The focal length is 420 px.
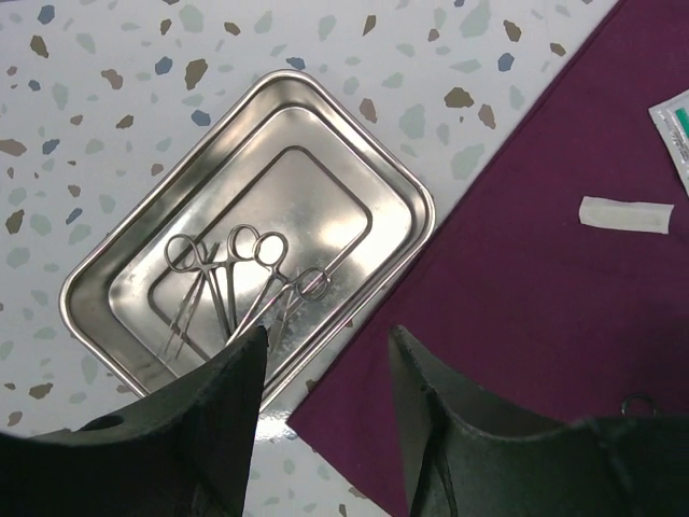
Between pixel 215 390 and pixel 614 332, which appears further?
pixel 614 332

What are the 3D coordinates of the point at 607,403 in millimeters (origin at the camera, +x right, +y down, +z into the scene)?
(203, 112, 329)

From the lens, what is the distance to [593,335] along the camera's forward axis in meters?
0.330

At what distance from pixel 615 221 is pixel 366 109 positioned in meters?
0.216

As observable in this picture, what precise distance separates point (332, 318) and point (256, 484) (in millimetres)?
144

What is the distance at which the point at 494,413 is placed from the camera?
0.075 m

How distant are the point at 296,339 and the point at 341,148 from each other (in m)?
0.154

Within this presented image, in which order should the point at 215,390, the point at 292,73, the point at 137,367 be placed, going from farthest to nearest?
the point at 137,367 → the point at 292,73 → the point at 215,390

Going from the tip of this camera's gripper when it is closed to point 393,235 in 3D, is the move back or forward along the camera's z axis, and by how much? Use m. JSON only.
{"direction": "forward", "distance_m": 0.181}

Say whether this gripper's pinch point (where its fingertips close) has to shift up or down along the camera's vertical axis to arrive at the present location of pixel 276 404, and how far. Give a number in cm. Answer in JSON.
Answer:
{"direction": "down", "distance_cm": 8.7}

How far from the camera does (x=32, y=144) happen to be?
0.326 metres

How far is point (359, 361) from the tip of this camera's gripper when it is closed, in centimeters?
18.6

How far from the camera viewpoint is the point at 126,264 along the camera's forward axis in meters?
0.326

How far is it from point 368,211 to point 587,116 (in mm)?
189

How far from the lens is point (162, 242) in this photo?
12.86 inches

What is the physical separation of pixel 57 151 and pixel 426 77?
29.7 centimetres

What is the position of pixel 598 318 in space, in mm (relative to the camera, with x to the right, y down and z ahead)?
(195, 45, 330)

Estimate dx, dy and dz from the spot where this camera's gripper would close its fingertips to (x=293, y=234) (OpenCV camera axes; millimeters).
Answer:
(-37, -46, 180)

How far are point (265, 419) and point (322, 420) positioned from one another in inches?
1.77

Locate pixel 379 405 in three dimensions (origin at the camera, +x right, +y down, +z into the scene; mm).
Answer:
(22, 112, 327)

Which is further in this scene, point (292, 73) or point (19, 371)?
point (19, 371)

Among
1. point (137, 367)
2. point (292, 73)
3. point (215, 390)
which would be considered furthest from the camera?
point (137, 367)

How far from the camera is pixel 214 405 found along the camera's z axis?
0.086 metres

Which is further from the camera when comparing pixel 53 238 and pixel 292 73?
pixel 53 238

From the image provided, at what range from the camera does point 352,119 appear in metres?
0.287

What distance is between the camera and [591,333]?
0.330 metres

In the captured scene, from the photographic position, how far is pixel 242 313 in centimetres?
32.8
